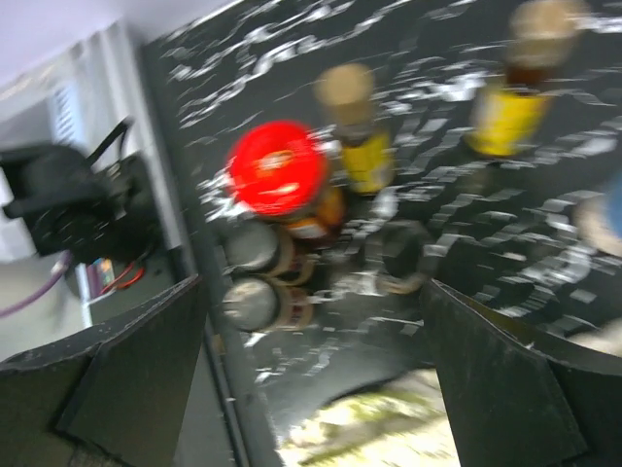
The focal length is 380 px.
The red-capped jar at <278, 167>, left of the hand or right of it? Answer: left
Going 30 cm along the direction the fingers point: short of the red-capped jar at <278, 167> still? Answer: No
